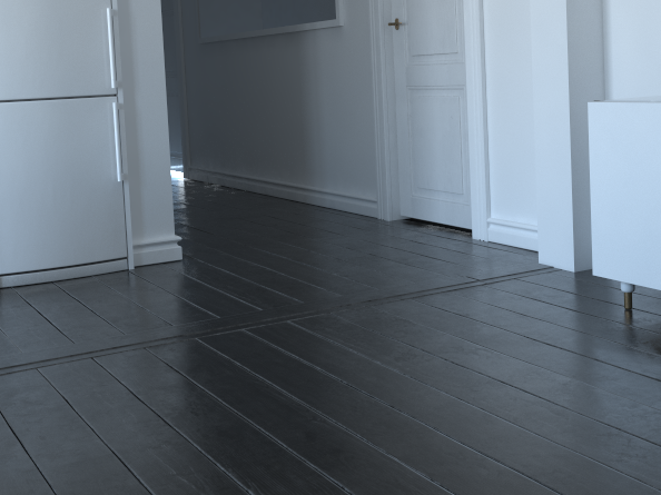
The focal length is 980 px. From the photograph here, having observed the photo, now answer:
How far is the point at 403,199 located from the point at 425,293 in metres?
1.84

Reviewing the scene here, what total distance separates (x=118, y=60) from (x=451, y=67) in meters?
1.71

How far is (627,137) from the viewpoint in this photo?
3219mm

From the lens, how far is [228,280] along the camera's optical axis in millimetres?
4272

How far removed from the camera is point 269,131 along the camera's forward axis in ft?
22.9

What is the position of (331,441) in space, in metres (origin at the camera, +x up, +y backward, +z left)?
(-0.46, -2.41, 0.00)

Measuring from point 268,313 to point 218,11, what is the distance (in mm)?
4396

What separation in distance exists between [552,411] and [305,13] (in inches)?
167

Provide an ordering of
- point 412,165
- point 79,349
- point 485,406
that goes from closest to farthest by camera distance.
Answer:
point 485,406 → point 79,349 → point 412,165

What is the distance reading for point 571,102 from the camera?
3957 millimetres

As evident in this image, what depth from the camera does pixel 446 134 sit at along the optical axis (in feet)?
17.0

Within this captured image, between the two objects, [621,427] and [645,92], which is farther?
[645,92]

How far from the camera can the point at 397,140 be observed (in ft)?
18.4

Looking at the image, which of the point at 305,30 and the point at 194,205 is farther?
the point at 194,205

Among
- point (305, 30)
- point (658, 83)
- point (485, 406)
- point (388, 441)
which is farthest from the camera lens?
point (305, 30)

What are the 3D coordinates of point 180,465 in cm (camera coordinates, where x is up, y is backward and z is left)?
(-49, -231, 34)

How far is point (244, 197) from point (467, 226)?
2.36 m

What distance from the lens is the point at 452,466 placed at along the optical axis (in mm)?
2220

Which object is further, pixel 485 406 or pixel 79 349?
pixel 79 349

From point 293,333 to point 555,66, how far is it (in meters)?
1.60

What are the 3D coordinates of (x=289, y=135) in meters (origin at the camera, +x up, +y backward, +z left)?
(0.77, -6.70, 0.28)

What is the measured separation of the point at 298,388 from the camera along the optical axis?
2801mm

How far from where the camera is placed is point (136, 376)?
3.00m
